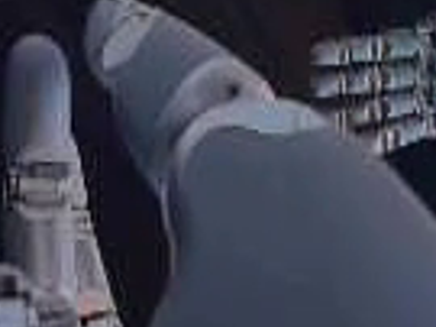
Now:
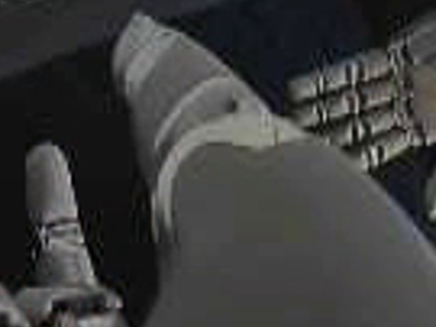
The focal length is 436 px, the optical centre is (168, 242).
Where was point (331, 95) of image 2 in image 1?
[353, 68]
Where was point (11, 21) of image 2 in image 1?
out of view
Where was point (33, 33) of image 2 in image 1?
out of view
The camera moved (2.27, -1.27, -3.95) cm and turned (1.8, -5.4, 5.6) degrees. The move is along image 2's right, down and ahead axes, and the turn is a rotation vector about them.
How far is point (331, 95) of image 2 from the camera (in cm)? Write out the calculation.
Same point in image 1: (353, 68)
Lens distortion: too large to triangulate
Depth ≈ 33.0 cm
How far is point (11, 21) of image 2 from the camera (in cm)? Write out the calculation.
Same point in image 1: out of view, so can't triangulate
Depth ≈ 27.0 cm
